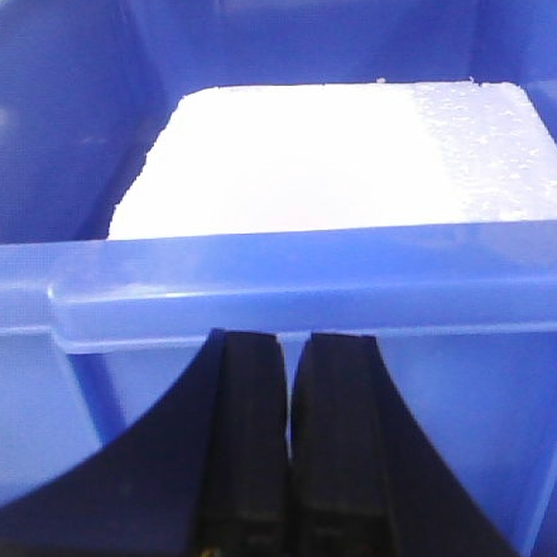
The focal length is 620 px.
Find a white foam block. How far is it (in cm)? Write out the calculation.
Position in the image: (258, 158)
Endpoints: (147, 164), (555, 145)
Apparent size = sqrt((555 - 147)^2 + (164 - 145)^2) = 408 px
Real size ≈ 23.8 cm
Depth = focal length * real size / apparent size = 620 * 23.8 / 408 = 36.2 cm
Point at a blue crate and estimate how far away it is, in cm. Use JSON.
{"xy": [536, 339], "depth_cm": 16.9}
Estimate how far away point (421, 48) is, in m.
0.568
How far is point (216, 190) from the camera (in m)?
0.343
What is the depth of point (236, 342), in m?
0.107
